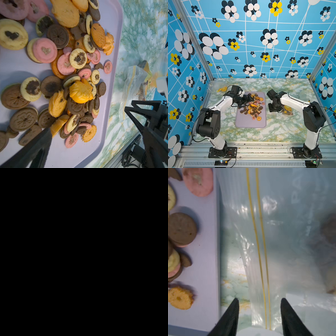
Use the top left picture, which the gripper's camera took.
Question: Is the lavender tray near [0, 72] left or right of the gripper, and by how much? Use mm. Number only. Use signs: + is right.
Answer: -114

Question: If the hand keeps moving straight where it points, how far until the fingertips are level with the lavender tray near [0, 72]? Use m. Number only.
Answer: 0.041

